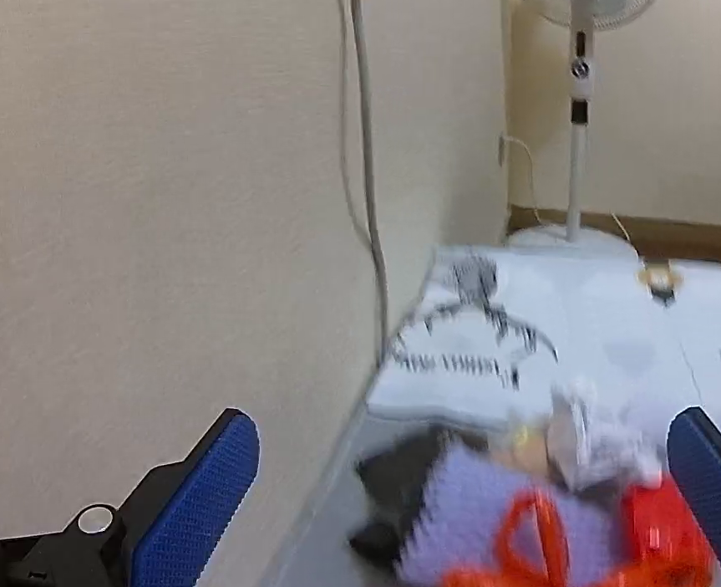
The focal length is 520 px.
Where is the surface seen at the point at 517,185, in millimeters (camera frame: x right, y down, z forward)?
(503, -352, 1586)

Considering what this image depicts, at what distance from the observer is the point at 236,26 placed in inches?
8.63

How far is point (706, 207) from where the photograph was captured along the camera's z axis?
55.00 inches

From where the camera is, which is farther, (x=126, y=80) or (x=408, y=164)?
(x=408, y=164)

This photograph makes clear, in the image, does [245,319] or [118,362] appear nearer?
[118,362]

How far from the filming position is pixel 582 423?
0.983 ft

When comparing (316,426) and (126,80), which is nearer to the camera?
(126,80)

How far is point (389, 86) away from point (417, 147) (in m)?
0.12

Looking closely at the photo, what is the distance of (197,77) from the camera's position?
0.20m

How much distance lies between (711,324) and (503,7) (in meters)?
1.05

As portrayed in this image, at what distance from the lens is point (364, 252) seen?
419mm

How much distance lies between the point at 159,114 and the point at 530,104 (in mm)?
1491

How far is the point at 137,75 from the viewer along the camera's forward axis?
170mm

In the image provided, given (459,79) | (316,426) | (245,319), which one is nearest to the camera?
(245,319)

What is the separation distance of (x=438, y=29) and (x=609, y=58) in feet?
3.48

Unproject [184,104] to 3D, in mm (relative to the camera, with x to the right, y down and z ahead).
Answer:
(-77, -77, 199)

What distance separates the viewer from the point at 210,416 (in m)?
0.24

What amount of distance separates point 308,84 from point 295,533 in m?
0.28

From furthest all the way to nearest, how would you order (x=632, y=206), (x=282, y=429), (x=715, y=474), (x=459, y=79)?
(x=632, y=206), (x=459, y=79), (x=282, y=429), (x=715, y=474)

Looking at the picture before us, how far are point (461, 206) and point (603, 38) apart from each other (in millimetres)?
953

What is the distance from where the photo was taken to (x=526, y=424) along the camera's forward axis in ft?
1.09

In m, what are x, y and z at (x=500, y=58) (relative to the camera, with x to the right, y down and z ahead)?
(0.334, -0.594, 1.171)

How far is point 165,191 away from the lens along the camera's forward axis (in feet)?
0.65
